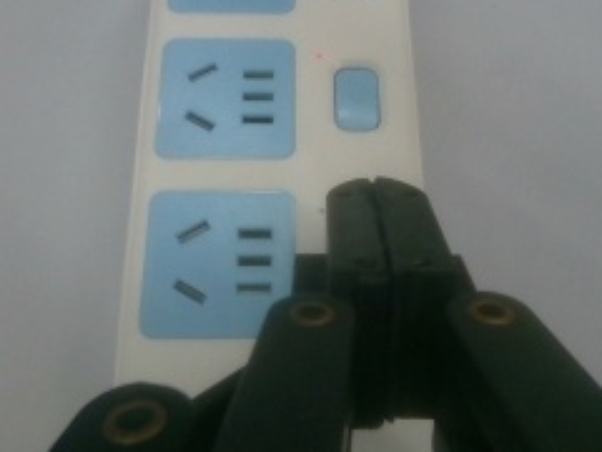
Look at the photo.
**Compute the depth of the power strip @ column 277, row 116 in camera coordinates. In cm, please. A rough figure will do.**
14 centimetres.

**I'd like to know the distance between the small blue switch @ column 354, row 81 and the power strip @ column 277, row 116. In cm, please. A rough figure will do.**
2 centimetres.

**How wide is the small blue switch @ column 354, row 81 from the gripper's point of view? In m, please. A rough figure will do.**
0.01 metres.

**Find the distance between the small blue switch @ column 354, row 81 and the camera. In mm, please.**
144 millimetres.

